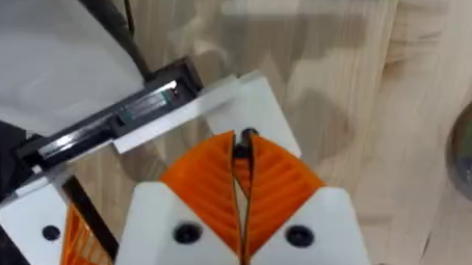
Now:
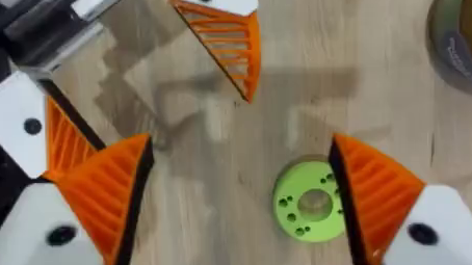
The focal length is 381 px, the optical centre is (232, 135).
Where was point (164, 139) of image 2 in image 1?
hidden
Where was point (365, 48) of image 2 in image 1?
[386, 140]
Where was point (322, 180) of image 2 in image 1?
hidden
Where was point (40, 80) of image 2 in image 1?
[64, 186]
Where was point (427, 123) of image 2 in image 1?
[428, 221]
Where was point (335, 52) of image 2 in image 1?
[355, 138]
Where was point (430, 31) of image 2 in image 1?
[453, 140]
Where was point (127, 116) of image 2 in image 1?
[136, 157]
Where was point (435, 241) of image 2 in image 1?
on the gripper
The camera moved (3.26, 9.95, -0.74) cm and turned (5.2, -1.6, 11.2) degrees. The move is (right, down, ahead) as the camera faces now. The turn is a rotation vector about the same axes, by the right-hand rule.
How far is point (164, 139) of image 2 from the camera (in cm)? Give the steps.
Match in image 1: hidden, so can't triangulate
Depth ≈ 41.9 cm
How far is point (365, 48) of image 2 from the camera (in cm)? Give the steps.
Match in image 1: (386, 140)
Lens distortion: small
Corrected for the turn = (386, 140) rotated by (-5.2, 1.6, -11.2) degrees = (400, 143)
Parallax in y = 143 - 48 = 95 px
Pixels from centre = 143 - 135 = 8 px
Depth = (focal length * move down - pixels from centre * move ahead) / parallax = (381 * 9.95 - 8 * (-0.74)) / 95 = (3790.95 - (-5.92)) / 95 = 3796.87 / 95 = 40.0 cm
